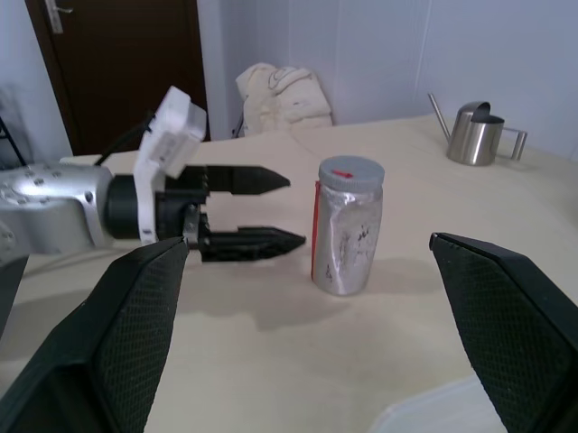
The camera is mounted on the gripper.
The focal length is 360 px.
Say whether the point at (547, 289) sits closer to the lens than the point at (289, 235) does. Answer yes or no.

yes

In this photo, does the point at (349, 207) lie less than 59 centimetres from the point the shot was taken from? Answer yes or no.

yes

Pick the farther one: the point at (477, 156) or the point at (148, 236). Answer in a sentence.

Between the point at (477, 156) and the point at (148, 236), the one lying at greater depth is the point at (477, 156).

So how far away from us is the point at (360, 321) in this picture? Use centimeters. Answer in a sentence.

The range from the camera to the point at (360, 321) is 28.0 centimetres.

